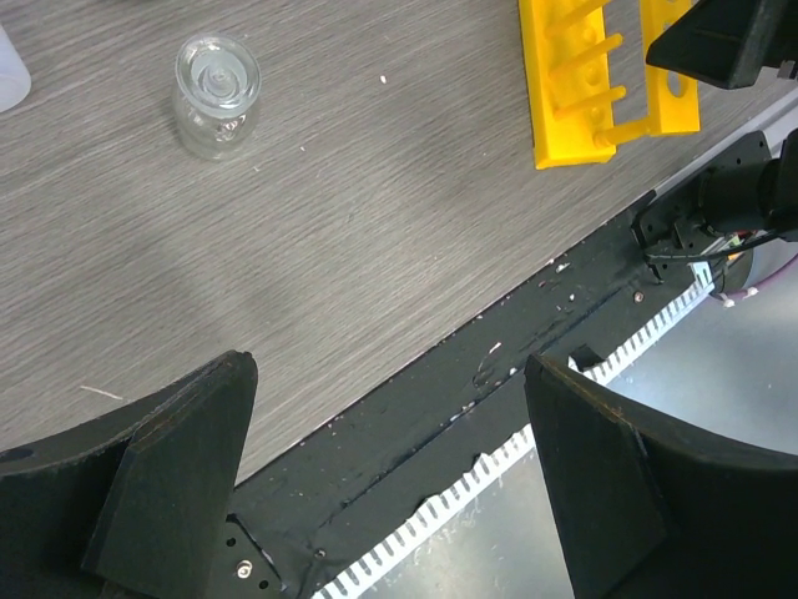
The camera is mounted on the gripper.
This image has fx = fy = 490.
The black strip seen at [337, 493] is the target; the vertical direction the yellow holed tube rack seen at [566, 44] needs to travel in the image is down.
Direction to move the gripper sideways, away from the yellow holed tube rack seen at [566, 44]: left.
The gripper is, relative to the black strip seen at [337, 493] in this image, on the right.
